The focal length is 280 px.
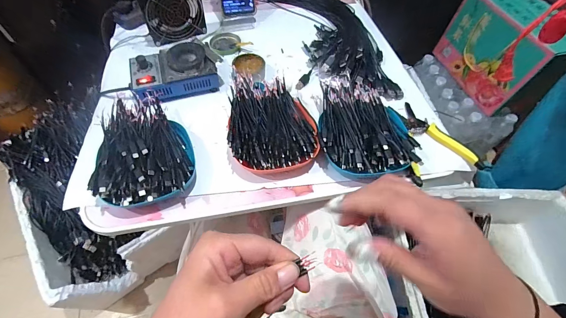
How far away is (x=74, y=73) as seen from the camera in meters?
0.727

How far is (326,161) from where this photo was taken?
44.5 centimetres

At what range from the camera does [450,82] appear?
100.6 centimetres

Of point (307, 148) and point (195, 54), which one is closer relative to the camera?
point (307, 148)

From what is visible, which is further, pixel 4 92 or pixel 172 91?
pixel 4 92

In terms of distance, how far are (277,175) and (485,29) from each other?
32.33 inches

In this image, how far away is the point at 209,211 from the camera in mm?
398

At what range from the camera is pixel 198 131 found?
0.472 metres

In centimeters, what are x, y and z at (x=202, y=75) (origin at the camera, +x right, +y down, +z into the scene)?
(-14.7, -15.2, 50.1)

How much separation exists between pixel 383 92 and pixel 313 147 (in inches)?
7.80

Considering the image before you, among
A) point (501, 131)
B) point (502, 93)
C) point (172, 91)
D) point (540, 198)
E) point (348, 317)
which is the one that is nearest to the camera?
point (348, 317)

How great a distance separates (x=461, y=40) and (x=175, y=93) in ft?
3.008

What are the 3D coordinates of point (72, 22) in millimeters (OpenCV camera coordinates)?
(-502, -325, 643)

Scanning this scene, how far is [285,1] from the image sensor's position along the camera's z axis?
695 millimetres

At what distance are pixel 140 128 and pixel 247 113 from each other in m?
0.162

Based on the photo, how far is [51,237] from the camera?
0.670 metres

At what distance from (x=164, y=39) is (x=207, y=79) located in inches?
6.97

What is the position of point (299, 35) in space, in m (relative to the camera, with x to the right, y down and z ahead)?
(0.035, -0.275, 0.624)

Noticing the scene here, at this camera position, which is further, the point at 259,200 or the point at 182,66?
the point at 182,66

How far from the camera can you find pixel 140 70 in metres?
0.490

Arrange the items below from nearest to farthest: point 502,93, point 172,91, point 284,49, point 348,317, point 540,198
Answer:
point 348,317
point 172,91
point 284,49
point 540,198
point 502,93

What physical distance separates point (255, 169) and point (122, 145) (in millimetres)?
189

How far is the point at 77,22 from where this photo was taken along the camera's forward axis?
644mm
